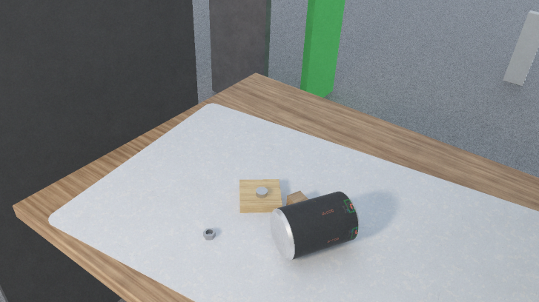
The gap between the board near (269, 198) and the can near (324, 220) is 1.6 inches.
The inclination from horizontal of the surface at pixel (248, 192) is 0°.
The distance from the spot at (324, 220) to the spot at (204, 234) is 7.0 inches.
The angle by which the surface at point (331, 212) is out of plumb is 63°.
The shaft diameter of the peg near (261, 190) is 0.7 inches.
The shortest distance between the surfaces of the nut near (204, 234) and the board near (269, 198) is 2.2 inches.
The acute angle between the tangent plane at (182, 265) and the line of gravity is 90°.
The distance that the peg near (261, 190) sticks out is 0.3 inches.
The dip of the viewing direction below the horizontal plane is 36°.
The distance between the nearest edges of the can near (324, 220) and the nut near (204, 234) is 3.2 inches.
